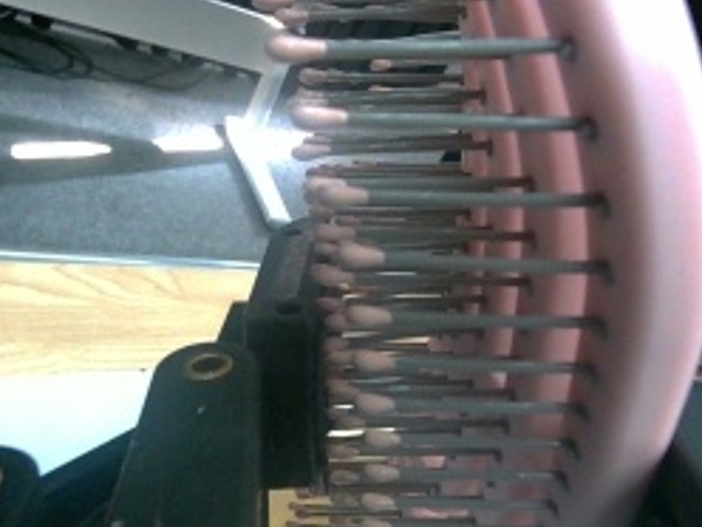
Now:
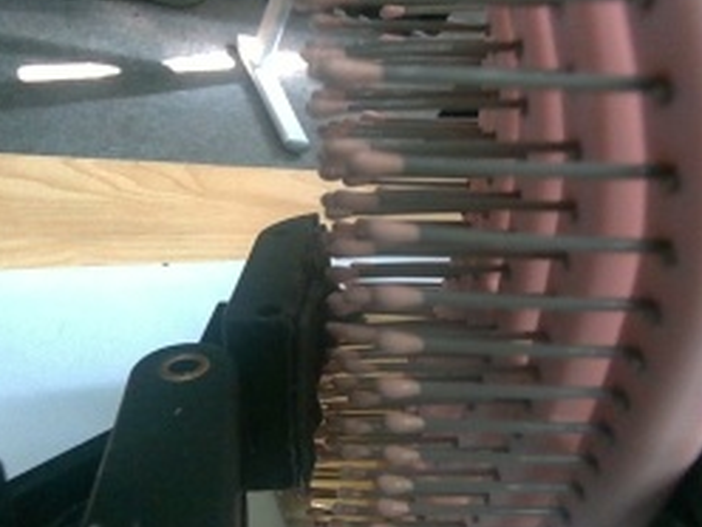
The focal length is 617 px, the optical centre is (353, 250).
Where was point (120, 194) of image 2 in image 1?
[104, 298]
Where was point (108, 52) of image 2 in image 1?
[100, 131]
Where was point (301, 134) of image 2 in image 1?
[284, 213]
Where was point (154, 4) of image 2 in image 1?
[147, 86]
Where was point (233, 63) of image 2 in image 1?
[221, 143]
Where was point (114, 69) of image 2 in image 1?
[105, 148]
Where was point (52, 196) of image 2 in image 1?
[41, 302]
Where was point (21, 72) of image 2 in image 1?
[14, 150]
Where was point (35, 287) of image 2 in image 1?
[22, 394]
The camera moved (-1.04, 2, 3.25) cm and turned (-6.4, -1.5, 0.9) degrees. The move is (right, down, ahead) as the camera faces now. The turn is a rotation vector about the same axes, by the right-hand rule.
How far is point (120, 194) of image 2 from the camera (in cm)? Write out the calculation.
Match in image 1: (104, 298)
Lens distortion: small
With the camera's turn undone = (104, 298) rotated by (6.4, 1.5, -0.9) degrees = (123, 233)
Disparity in y = 233 - 194 = 39 px
Pixels from centre = 233 - 250 = -17 px
Depth = (focal length · move down - pixels from centre · move ahead) / disparity = (617 · 2 - (-17) · 3.25) / 39 = (1234 - (-55.25)) / 39 = 1289.25 / 39 = 33.1 cm
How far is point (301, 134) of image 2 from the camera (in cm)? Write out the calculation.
Match in image 1: (284, 213)
Lens distortion: small
With the camera's turn undone = (284, 213) rotated by (6.4, 1.5, -0.9) degrees = (298, 144)
Disparity in y = 144 - 134 = 10 px
Pixels from centre = 144 - 250 = -106 px
Depth = (focal length · move down - pixels from centre · move ahead) / disparity = (617 · 2 - (-106) · 3.25) / 10 = (1234 - (-344.5)) / 10 = 1578.5 / 10 = 157.8 cm
